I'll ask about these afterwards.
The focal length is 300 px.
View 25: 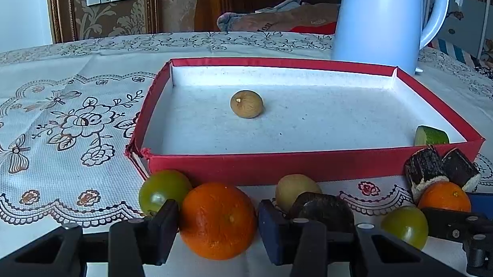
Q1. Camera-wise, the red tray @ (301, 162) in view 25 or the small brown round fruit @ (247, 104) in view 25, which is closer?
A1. Going with the red tray.

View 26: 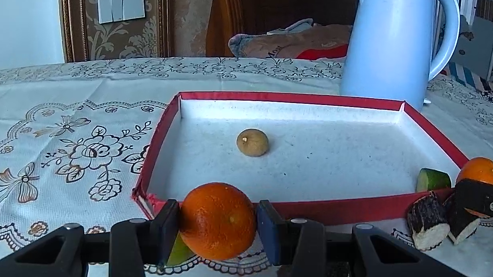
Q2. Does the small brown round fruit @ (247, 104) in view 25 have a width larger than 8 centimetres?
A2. No

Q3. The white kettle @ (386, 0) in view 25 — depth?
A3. Depth: 36.0 centimetres.

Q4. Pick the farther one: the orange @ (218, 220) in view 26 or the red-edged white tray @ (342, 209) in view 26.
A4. The more distant is the red-edged white tray.

